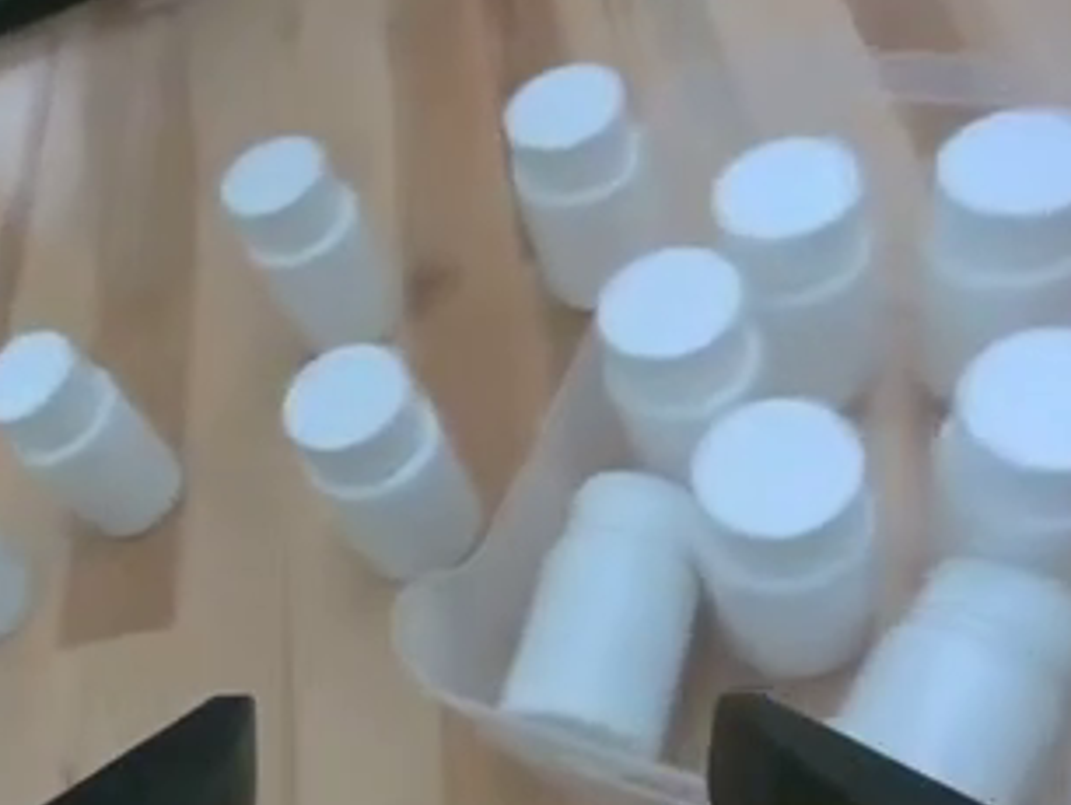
Input: Which side of the white cap seen at (x=1023, y=166), right or left as the camera sees it, would you poke so that it slides closer to the bottle seen at (x=61, y=411)?
Options: left | right
Output: right
Input: Suppose the image were accidentally flipped horizontally. Would the bottle seen at (x=61, y=411) then show up to the left or right of the white cap seen at (x=1023, y=166)?
Options: right | left
Output: right
